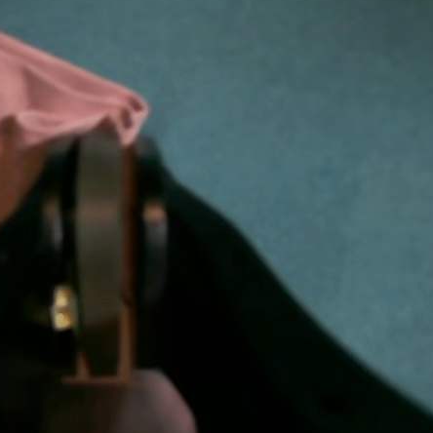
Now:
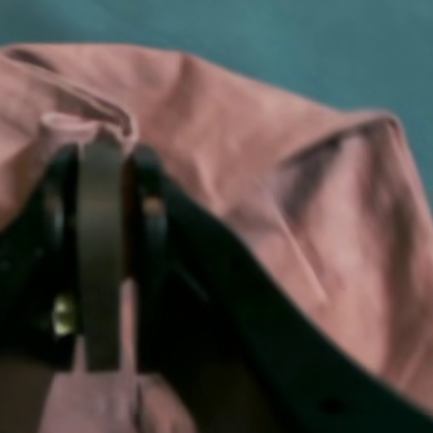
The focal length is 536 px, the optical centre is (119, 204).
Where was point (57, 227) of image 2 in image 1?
on the gripper
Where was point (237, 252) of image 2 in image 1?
on the gripper
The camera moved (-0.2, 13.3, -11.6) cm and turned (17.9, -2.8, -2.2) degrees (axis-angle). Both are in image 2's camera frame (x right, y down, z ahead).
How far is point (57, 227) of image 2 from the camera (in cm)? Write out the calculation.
In image 1: it moves with the camera, so can't triangulate
Depth ≈ 9.0 cm
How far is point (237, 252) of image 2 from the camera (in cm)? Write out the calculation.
In image 1: it moves with the camera, so can't triangulate
Depth ≈ 8.3 cm
